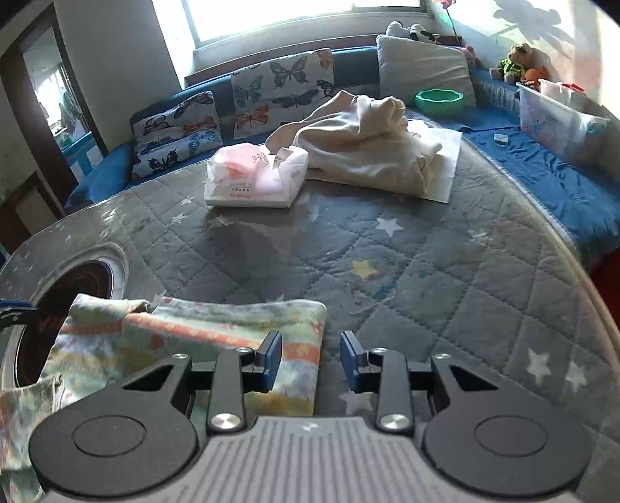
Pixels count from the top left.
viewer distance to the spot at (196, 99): 4.8 ft.
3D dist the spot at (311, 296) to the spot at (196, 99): 5.8 ft.
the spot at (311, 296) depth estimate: 0.7 ft.
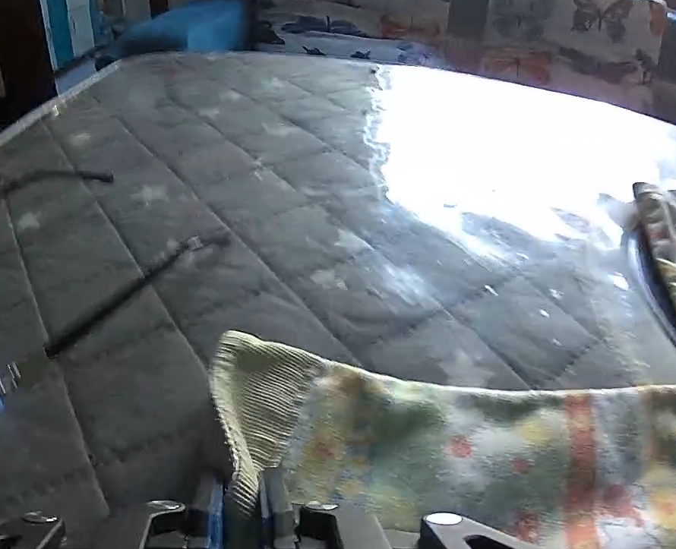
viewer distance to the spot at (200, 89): 1.7 ft.
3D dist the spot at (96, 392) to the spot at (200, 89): 1.3 ft.
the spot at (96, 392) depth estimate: 0.7 ft.
